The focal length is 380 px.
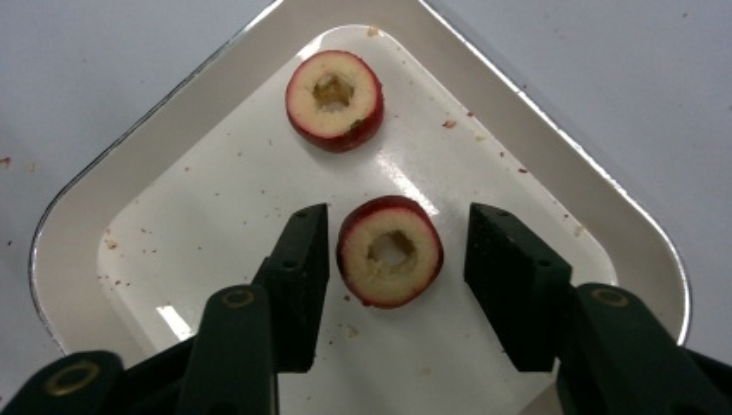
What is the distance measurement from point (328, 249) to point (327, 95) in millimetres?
47

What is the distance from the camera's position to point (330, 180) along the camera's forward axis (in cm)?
12.4

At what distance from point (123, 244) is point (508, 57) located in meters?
0.147

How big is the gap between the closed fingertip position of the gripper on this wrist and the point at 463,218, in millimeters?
23

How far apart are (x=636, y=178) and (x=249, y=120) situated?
12.8cm

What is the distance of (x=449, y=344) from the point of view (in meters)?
0.113

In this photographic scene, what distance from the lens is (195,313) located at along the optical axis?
0.124 metres

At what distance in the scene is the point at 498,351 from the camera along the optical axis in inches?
4.40

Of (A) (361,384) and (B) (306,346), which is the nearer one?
(B) (306,346)

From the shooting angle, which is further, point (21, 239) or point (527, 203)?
point (21, 239)

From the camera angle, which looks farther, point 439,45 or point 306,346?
point 439,45

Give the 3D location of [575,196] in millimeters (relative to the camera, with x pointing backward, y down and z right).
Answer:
(-110, -3, 62)

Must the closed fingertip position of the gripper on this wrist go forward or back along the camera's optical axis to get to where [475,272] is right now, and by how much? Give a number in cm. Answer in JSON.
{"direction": "back", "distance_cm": 2.1}

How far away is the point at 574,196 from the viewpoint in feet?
0.363

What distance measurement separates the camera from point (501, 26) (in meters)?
0.128

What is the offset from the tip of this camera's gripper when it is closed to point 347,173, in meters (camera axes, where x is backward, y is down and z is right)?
(-0.011, -0.017, -0.015)

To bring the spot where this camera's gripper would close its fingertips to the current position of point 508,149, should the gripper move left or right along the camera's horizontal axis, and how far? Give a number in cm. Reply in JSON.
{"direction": "right", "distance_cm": 3.7}

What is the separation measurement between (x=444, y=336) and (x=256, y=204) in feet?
0.241

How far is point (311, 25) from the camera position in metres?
0.128

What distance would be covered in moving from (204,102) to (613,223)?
13.2 cm

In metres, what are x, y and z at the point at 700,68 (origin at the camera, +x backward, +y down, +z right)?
(-0.119, -0.044, 0.106)

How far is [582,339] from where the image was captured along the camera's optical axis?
61 millimetres

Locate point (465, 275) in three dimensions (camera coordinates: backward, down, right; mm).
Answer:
(-114, 21, 30)

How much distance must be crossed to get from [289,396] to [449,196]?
8.1 centimetres

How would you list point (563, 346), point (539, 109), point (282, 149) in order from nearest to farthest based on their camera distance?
point (563, 346)
point (539, 109)
point (282, 149)

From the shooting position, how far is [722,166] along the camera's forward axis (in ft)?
0.375

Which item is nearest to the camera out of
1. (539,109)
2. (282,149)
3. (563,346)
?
(563,346)
